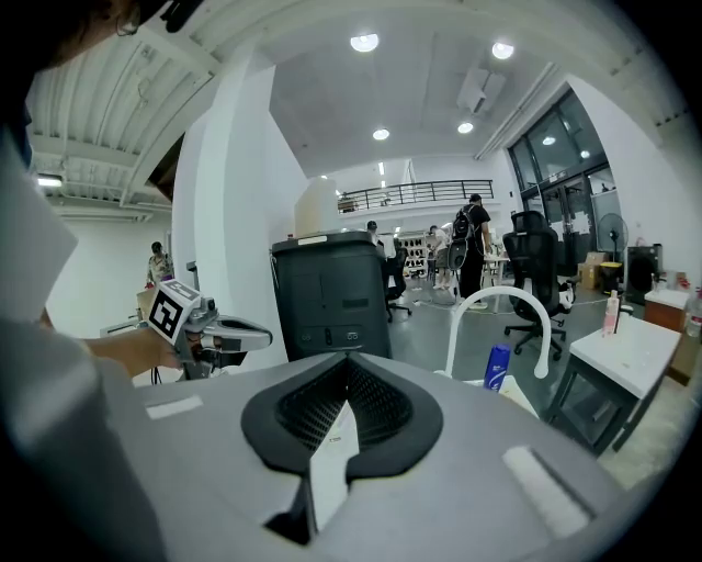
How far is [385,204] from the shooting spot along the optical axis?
567.2 centimetres

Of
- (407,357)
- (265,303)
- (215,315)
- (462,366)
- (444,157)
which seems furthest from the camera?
(444,157)

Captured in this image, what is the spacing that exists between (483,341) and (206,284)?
7.038ft

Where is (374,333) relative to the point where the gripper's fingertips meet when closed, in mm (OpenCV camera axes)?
(125, 223, 657)

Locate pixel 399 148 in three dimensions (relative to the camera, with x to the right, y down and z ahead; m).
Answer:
(1.760, -4.471, 4.876)

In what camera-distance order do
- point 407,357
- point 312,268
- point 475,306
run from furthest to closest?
1. point 475,306
2. point 407,357
3. point 312,268

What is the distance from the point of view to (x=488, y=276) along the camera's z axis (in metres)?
2.585

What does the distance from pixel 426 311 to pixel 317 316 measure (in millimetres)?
2195

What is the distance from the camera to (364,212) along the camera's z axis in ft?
18.782

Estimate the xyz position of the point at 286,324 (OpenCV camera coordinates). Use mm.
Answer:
(-324, 252, 803)

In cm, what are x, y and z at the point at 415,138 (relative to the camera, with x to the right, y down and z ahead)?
(217.8, -456.1, 438.9)

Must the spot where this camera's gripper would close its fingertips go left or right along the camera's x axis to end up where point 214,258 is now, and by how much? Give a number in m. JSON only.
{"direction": "left", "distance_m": 0.481}

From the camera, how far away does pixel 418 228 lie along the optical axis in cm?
546.3

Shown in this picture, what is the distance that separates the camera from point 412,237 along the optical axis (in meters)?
5.435

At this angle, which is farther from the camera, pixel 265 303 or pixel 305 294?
pixel 305 294

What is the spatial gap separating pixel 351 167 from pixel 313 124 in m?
2.092

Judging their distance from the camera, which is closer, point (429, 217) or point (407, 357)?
point (407, 357)

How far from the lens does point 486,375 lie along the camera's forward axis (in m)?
0.327

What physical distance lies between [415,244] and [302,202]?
439.6 cm

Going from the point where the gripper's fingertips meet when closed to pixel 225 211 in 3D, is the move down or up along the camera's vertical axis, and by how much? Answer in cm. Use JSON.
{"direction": "up", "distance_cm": 27.9}

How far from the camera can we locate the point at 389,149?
4.947 m

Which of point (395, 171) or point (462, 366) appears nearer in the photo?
point (462, 366)

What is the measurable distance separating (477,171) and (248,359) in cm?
785.0

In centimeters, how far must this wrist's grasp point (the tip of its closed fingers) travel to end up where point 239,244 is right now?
62.3

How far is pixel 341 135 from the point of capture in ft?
13.964

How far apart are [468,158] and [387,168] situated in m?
3.213

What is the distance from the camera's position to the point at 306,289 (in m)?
0.765
